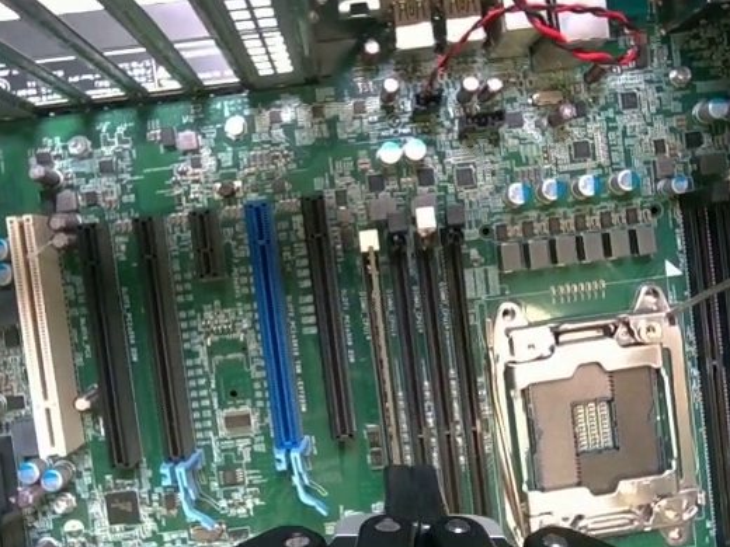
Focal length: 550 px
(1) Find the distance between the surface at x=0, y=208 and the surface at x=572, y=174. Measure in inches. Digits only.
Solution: 8.5
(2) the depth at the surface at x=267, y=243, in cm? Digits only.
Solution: 19.9
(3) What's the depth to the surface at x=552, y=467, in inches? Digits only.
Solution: 8.3
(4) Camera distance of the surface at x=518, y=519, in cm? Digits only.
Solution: 21.0
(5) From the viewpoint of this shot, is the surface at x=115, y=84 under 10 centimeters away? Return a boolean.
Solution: false
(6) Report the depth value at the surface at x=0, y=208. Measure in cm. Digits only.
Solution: 20.6
